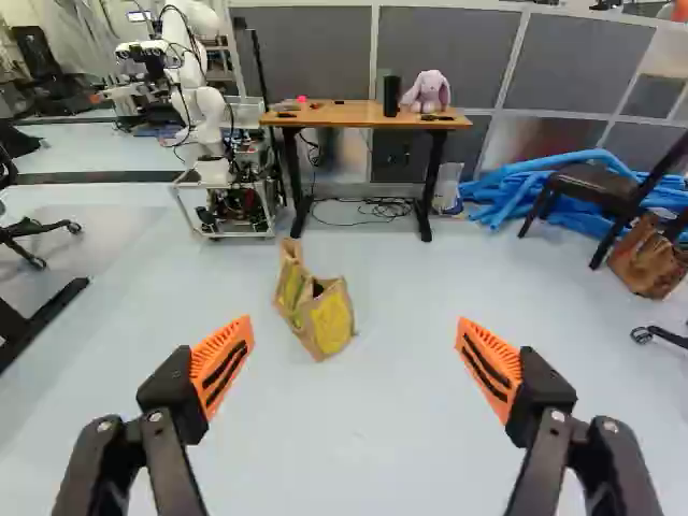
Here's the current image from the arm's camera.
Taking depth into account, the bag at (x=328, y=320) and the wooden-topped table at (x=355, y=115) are 1.1 m apart.
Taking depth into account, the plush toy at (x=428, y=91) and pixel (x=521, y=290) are 1.1 m apart.
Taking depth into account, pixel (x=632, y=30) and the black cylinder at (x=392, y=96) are 1.6 m apart.
